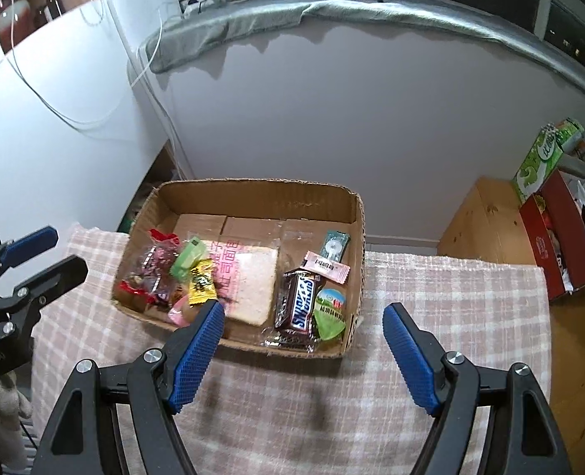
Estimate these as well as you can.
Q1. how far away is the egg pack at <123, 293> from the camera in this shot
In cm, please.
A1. I don't see an egg pack.

